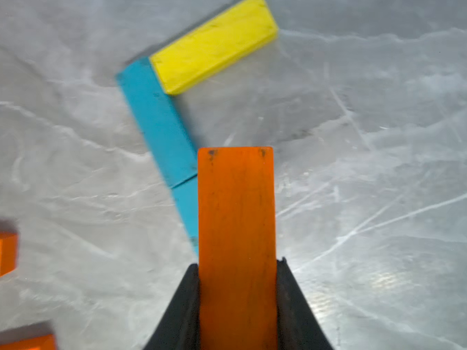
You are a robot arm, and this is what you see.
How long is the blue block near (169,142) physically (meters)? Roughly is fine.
Approximately 0.09 meters

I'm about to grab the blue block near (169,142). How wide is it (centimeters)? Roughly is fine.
Approximately 3 centimeters

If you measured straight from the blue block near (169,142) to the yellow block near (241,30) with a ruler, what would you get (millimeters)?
Approximately 90 millimeters

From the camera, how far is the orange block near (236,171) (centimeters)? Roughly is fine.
Approximately 9 centimeters

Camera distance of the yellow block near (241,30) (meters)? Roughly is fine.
Approximately 0.16 meters

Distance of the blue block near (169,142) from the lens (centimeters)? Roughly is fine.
Approximately 17 centimeters

